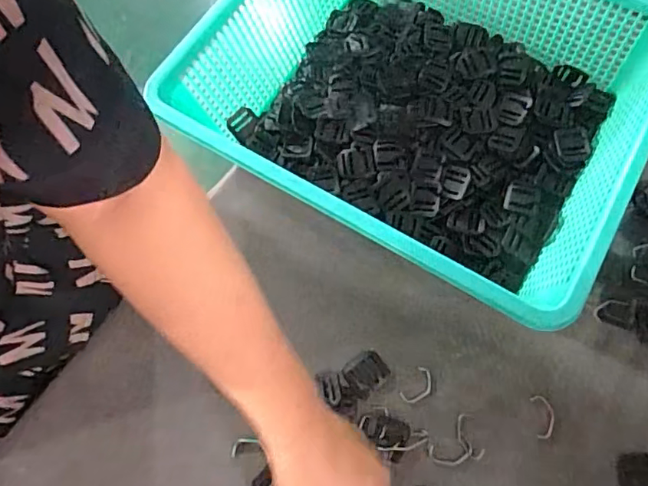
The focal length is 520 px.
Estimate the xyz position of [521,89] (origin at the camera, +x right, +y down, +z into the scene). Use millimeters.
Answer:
(200, -155, 493)

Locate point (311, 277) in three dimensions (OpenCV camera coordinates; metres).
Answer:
(-0.010, 0.031, 0.494)

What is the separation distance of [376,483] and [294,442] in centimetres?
6.6

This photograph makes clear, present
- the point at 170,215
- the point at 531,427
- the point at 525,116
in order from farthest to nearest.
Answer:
1. the point at 525,116
2. the point at 531,427
3. the point at 170,215

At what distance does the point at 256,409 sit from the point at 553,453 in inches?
9.86

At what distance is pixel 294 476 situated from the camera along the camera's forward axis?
0.352 m

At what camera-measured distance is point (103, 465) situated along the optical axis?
48.4cm

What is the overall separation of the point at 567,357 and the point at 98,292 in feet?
1.355

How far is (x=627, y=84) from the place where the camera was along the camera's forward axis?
475 millimetres

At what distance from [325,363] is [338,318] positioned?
1.59 inches

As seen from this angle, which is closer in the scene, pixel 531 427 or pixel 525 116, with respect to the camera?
pixel 531 427

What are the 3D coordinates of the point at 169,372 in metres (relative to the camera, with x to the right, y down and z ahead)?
(-0.134, 0.112, 0.495)

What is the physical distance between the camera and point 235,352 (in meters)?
0.341

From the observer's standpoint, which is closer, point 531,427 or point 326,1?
point 531,427

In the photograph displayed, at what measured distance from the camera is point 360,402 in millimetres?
457

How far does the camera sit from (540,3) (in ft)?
1.519

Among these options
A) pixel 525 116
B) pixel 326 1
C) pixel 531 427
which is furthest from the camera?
pixel 326 1

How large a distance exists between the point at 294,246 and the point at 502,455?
10.02 inches

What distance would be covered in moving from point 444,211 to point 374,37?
0.709 feet

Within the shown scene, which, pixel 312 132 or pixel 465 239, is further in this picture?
pixel 312 132

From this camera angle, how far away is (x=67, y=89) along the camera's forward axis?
0.767ft

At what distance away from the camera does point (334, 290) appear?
488 millimetres

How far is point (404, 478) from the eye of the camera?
0.438 m
